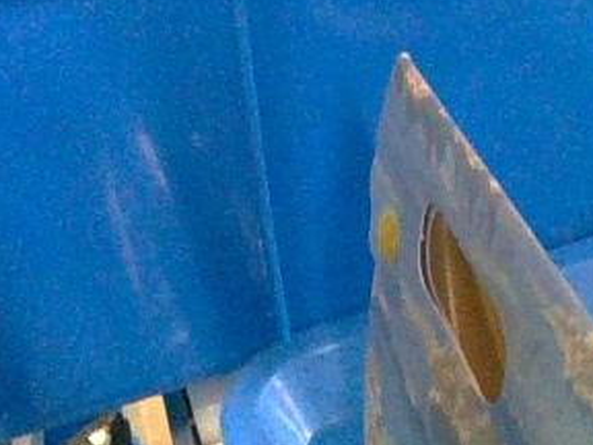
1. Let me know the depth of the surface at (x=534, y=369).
4.8 in
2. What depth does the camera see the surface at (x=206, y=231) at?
10.8 in
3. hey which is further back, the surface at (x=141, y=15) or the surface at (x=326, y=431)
the surface at (x=326, y=431)
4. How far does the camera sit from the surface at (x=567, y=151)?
12.2 in
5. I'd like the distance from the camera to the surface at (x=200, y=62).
9.5 in
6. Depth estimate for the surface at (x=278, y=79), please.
9.9 in
